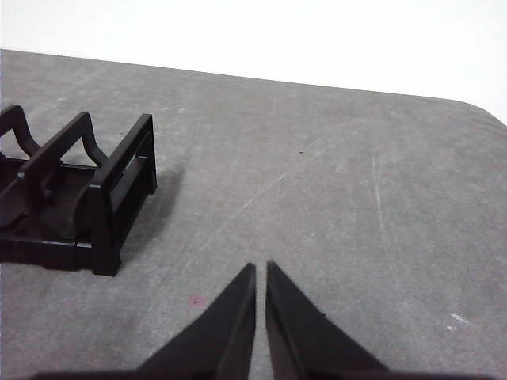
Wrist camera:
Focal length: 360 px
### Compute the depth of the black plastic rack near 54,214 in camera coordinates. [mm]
252

